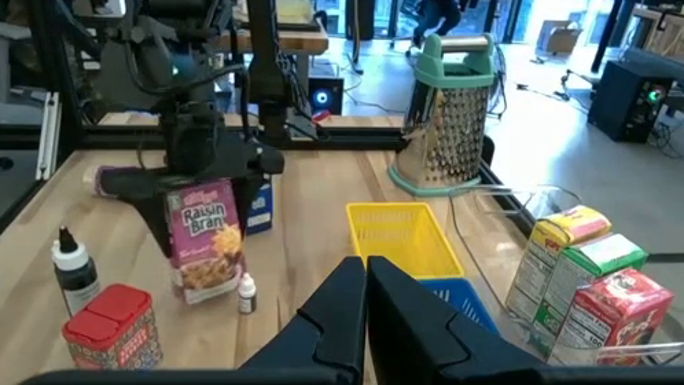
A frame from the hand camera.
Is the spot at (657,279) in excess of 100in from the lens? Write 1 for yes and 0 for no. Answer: 0
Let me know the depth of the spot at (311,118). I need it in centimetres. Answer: Approx. 87.0cm.
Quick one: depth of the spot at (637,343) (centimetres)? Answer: Approx. 35.9cm.
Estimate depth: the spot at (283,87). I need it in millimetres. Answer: Approx. 760mm.
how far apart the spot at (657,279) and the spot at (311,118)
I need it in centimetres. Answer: Approx. 183.6cm.
